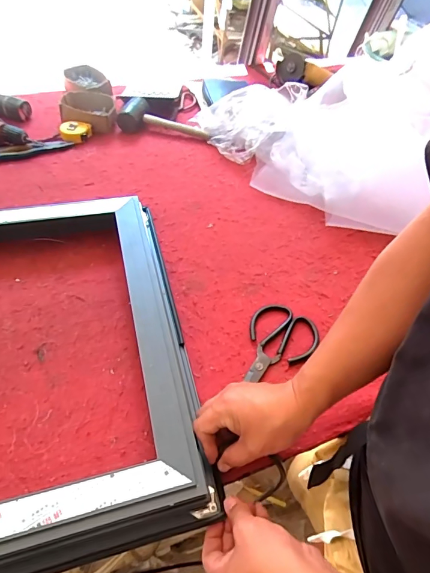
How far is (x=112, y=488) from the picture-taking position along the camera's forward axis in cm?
40.7

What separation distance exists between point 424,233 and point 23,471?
0.535 m

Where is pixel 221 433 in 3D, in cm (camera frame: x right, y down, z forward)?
(0.9, 18.6, 47.0)

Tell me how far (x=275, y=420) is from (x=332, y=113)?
780mm

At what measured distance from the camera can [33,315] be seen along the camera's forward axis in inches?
24.09

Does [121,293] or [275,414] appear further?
[121,293]

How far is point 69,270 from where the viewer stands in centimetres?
67.6

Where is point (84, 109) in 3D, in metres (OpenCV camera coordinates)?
(-0.341, -0.464, 0.974)

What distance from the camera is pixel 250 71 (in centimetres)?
133.2

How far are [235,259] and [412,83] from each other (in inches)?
27.86

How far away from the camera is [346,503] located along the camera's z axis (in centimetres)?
46.9

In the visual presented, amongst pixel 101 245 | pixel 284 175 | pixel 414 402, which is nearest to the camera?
pixel 414 402

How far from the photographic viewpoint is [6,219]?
666mm

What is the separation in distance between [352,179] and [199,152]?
388 millimetres

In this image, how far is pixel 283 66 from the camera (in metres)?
1.221

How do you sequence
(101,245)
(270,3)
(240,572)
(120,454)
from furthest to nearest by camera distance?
(270,3)
(101,245)
(120,454)
(240,572)

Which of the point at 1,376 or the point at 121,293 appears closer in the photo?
the point at 1,376

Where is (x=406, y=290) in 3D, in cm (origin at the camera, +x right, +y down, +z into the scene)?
(19.3, 0.4, 37.6)

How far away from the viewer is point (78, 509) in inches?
15.46

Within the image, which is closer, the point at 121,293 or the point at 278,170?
the point at 121,293

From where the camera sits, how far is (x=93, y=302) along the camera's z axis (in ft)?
2.116

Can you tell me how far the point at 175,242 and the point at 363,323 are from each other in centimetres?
43.7

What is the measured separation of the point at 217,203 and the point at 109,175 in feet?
0.874
